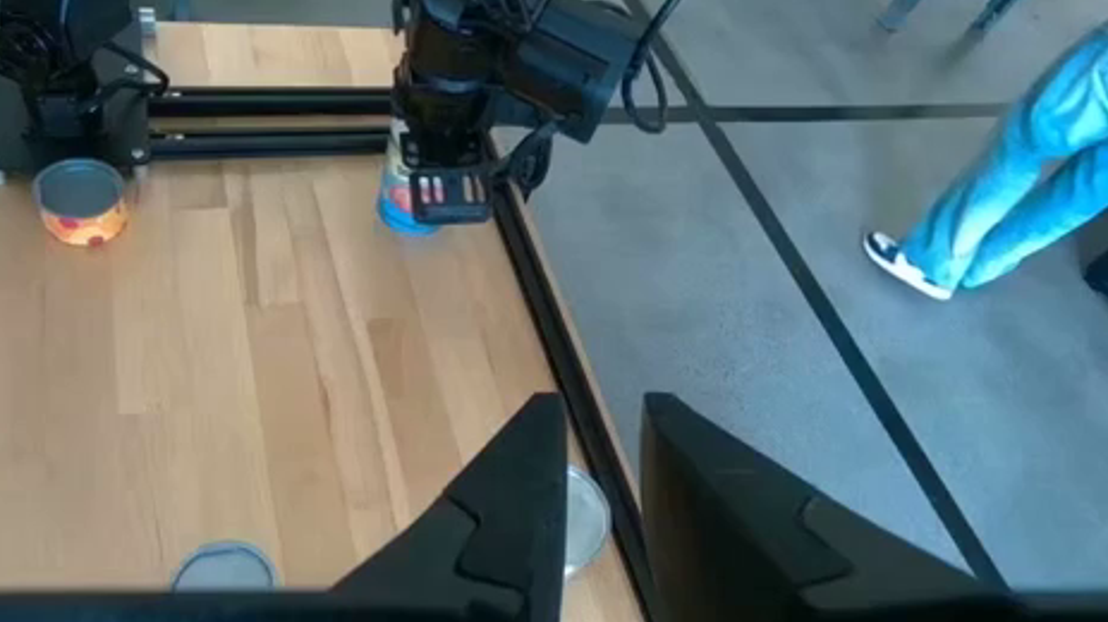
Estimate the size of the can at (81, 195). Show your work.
True size ≈ 7.2 cm
Opposite edges: (81, 159), (81, 245)
Apparent size = 245 − 159 = 86 px
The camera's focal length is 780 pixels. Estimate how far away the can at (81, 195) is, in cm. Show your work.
Depth = focal length × true size / apparent size = 780 × 7.2 / 86 = 65.3 cm
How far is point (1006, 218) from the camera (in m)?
2.019
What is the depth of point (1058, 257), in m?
2.527
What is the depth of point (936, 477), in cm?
185.1
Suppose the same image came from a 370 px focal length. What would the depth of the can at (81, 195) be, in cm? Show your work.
Depth = focal length × true size / apparent size = 370 × 7.2 / 86 = 31.0 cm
